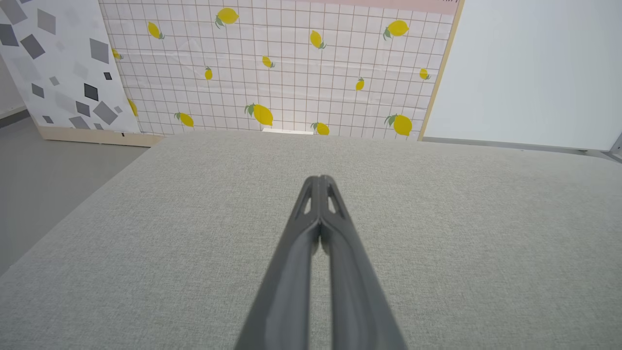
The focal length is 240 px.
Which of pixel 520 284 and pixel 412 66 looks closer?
pixel 520 284

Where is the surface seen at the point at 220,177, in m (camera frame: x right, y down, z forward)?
(-0.135, 0.016, 0.353)

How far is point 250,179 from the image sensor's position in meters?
0.347

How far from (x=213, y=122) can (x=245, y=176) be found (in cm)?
77.5

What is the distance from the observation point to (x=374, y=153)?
17.15 inches

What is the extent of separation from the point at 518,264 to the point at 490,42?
1.084 meters

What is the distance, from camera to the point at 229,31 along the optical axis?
83.0cm

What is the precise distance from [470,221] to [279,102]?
818 millimetres

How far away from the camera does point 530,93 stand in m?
1.065

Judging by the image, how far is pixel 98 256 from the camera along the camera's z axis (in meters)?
0.240

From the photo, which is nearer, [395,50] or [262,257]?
[262,257]

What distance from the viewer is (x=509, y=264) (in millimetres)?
246

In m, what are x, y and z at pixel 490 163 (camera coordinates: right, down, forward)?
(0.328, -0.005, 0.426)

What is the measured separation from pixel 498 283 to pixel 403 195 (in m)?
0.140

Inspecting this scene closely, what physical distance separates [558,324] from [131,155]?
1376mm

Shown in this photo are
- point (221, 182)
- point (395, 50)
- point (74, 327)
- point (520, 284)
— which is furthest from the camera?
point (395, 50)

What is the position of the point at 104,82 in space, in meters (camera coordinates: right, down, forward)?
(-0.856, -0.345, 0.946)

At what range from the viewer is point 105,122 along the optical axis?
1.051 metres

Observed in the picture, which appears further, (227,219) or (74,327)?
(227,219)

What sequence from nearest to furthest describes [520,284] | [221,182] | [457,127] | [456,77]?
[520,284] < [221,182] < [456,77] < [457,127]

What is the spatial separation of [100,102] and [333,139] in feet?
3.659

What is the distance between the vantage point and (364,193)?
32.9 centimetres

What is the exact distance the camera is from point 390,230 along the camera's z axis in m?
0.277
